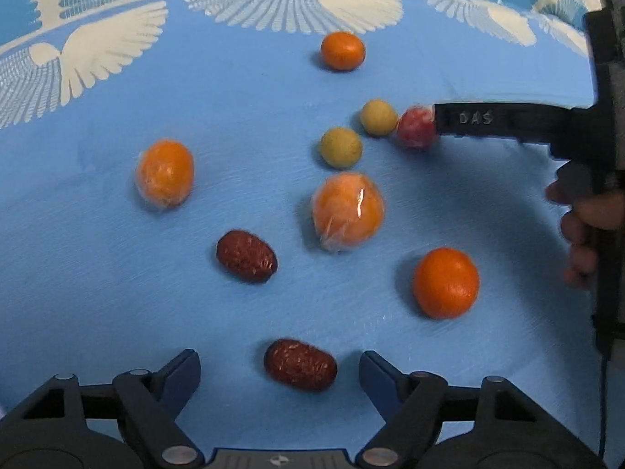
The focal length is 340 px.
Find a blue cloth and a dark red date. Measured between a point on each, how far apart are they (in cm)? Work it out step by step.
Blue cloth: at (63, 251), depth ≈ 18.2 cm
Dark red date: at (299, 364), depth ≈ 14.7 cm
Offset across the image ≈ 15.4 cm
Depth offset = 18.2 − 14.7 = 3.5 cm
Total distance = √(offset across the image² + depth offset²) = √(15.4² + 3.5²) = 15.8 cm
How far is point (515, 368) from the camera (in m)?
0.154
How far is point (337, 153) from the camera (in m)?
0.198
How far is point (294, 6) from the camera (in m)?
0.306
